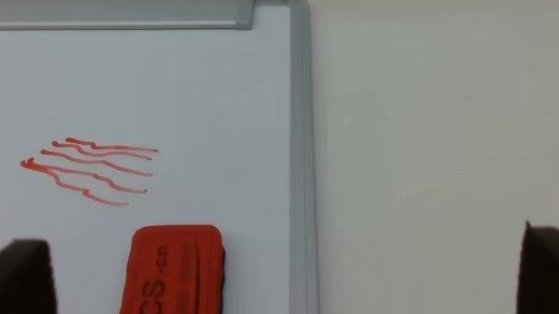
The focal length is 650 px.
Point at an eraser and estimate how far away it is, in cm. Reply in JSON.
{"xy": [168, 291], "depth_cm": 36.7}
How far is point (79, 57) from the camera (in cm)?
55.8
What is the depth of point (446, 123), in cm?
49.5
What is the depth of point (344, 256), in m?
0.417
